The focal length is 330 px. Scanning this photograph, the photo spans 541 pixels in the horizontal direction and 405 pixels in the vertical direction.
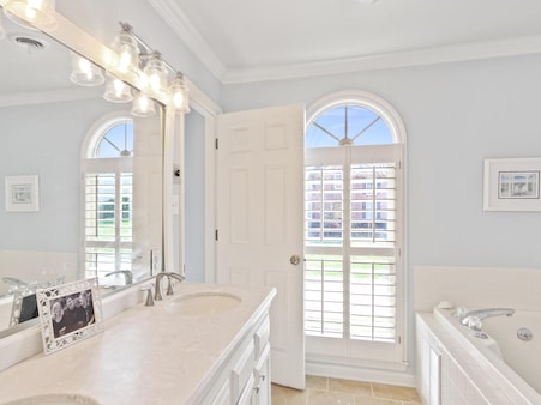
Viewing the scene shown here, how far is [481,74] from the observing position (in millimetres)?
2438

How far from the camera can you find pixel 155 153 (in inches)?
67.0

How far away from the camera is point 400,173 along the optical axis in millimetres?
2513

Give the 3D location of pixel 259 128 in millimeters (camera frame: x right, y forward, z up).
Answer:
(-88, 2421, 552)

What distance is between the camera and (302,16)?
6.47ft

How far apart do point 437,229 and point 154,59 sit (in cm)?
222

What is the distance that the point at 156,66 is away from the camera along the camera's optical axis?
4.99ft

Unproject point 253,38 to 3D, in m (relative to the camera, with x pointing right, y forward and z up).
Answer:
(-0.12, 2.21, 1.13)

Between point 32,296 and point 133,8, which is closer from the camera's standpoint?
point 32,296

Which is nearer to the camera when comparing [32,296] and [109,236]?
[32,296]

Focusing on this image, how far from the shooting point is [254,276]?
2449mm

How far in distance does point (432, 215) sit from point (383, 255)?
0.46m

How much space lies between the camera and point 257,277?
2443 millimetres

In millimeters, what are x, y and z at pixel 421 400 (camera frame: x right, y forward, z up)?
(1018, 2342, -1348)

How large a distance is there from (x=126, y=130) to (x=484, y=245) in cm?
248

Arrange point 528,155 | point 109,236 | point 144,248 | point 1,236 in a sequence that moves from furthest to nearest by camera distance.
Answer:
point 528,155, point 144,248, point 109,236, point 1,236

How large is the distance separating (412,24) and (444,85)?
0.60 m

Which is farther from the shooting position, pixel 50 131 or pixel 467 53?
pixel 467 53

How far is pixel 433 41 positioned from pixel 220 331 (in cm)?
237

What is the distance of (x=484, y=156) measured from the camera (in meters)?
2.45

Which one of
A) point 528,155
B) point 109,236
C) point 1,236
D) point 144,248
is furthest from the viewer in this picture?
point 528,155

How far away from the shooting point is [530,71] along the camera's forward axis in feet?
7.80

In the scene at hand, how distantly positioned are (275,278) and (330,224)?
611 millimetres
